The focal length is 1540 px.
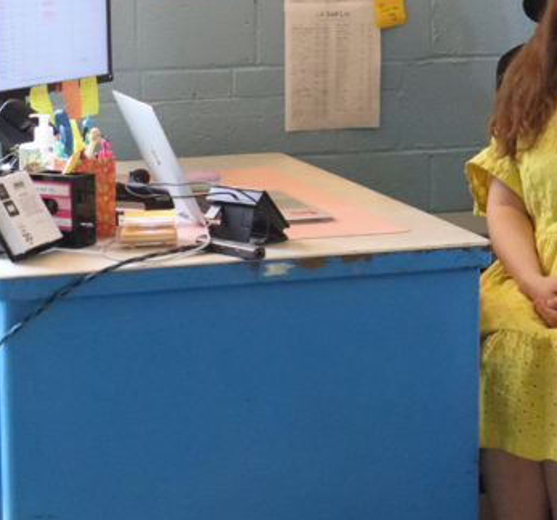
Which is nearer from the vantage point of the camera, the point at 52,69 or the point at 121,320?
the point at 121,320

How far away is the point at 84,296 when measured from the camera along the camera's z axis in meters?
2.12

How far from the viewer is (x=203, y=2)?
3.35m

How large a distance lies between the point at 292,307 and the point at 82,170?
0.38 meters

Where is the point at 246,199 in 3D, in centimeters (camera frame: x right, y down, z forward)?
(-5, -9, 225)

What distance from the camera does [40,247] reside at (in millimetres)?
2186

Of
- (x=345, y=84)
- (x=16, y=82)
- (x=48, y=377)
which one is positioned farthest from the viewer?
(x=345, y=84)

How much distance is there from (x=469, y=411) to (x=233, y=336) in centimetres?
40

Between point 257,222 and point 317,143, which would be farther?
point 317,143

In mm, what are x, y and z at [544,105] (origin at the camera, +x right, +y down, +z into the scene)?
(453, -264, 2613)

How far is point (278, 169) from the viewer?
314 centimetres

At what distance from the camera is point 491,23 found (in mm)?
3539

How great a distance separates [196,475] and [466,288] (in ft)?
1.60

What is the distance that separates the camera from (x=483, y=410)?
2.52m

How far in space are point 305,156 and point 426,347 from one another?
1257mm

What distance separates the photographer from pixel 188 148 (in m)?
3.41

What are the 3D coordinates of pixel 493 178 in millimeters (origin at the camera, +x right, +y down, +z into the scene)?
(382, -144, 2733)

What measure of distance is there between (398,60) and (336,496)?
4.81ft

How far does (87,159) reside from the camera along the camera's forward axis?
2323mm

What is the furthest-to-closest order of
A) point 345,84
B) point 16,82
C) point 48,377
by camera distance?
point 345,84 → point 16,82 → point 48,377

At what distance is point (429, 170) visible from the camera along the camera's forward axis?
3.57 meters

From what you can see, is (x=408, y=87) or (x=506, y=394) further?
(x=408, y=87)

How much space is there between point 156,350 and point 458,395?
476 mm
